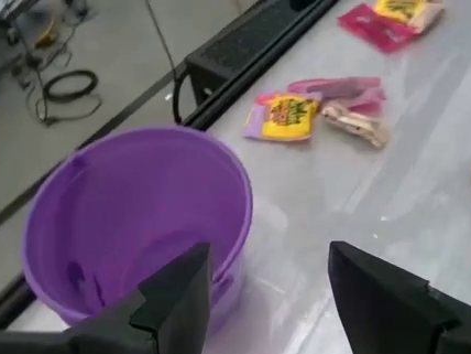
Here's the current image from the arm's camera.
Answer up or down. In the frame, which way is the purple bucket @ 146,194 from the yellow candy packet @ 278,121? down
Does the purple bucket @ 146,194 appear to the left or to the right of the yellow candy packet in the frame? left
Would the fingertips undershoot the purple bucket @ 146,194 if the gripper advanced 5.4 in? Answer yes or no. yes
